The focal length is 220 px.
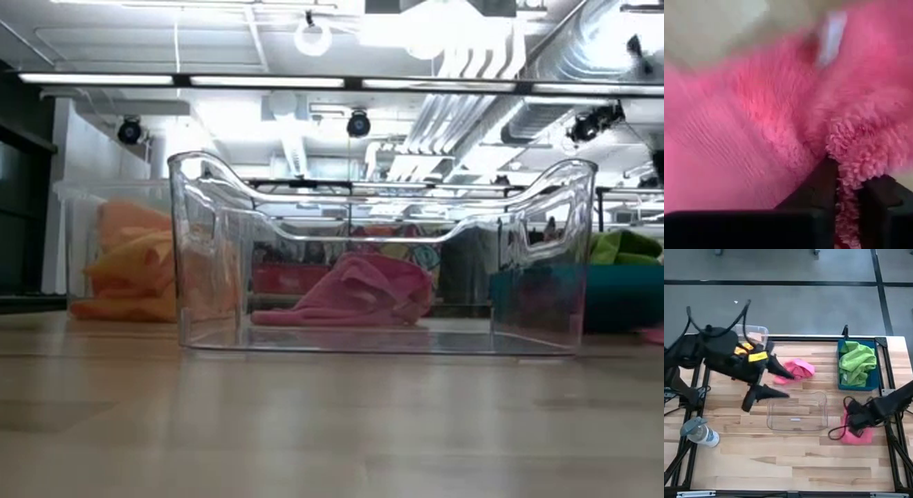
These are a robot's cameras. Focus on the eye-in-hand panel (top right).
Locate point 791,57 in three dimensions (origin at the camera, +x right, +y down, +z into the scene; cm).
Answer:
(0.2, -3.5, 11.8)

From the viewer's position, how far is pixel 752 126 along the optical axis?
12.2 cm

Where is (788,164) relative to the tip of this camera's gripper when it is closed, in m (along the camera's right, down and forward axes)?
(-0.027, 0.003, 0.017)

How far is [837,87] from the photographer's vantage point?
111 mm

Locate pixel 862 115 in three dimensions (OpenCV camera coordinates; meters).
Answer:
(0.034, -0.004, 0.101)

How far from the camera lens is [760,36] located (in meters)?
0.12

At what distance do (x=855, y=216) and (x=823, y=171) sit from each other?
0.074 ft

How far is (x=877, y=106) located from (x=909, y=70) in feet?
0.09

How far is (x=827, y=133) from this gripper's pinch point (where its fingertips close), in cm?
1.7

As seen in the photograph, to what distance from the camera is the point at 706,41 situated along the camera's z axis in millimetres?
121

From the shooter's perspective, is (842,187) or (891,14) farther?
(891,14)

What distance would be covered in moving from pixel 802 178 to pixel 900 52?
3.37 inches

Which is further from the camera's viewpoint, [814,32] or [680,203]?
[680,203]

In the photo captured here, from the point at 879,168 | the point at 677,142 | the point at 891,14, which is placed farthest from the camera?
the point at 677,142

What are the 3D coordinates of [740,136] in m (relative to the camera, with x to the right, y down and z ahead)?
(-0.025, 0.006, 0.125)

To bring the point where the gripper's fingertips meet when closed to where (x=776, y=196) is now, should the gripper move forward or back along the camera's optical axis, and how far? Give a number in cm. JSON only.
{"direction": "forward", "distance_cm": 2.4}

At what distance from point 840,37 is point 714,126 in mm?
79

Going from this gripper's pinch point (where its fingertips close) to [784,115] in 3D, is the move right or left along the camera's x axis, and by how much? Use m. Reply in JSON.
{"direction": "left", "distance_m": 0.029}

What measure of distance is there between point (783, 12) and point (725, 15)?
1.13 inches

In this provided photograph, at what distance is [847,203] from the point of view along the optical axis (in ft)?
0.28

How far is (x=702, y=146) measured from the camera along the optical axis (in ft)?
0.42

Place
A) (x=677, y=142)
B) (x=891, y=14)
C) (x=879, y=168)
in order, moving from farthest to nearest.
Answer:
1. (x=677, y=142)
2. (x=891, y=14)
3. (x=879, y=168)

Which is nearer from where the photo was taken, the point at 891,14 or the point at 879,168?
the point at 879,168

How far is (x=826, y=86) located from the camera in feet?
0.37

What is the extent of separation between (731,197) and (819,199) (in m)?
0.08

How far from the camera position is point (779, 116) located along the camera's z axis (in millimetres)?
122

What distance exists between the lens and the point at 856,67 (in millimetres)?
111
